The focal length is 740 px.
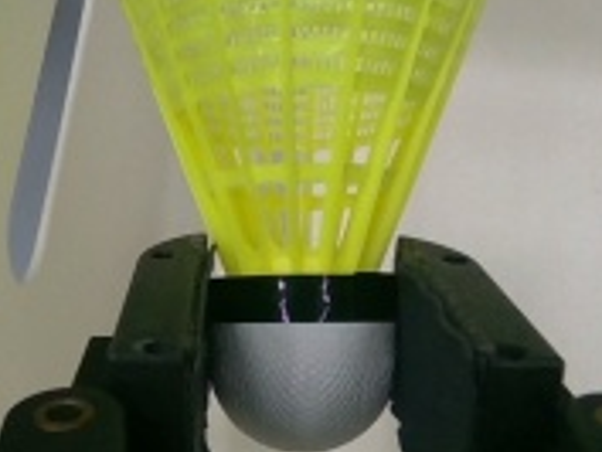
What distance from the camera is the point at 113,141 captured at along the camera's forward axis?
195 mm

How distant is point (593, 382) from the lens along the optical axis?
0.248 metres

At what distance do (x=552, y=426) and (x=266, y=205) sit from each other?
35 mm

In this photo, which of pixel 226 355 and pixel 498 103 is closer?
pixel 226 355

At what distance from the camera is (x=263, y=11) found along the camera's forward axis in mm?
71

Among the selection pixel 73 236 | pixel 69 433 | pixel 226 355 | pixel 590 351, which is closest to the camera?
pixel 69 433

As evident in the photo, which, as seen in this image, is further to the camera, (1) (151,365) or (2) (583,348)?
(2) (583,348)

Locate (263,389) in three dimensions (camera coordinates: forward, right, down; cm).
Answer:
(8.3, -0.4, 1.8)

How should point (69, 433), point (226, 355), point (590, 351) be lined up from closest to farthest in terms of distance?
point (69, 433) < point (226, 355) < point (590, 351)

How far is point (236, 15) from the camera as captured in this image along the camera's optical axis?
7.2 cm

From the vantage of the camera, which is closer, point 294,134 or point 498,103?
point 294,134

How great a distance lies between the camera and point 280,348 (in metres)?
0.081

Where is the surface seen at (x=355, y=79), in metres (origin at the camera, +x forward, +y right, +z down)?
(0.074, 0.005, -0.014)

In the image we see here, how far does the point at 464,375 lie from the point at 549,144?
0.712ft

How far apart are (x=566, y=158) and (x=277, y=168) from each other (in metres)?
0.218

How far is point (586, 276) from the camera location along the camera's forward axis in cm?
25.9

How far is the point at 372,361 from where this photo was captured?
8.7 centimetres

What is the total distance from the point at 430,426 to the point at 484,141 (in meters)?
0.203

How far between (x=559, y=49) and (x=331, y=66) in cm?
22.5

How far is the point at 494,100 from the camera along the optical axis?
0.278 meters

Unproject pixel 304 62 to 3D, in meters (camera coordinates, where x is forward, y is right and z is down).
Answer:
(0.073, 0.000, -0.016)

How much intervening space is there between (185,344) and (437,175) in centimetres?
20.5

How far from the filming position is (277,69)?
7.3cm
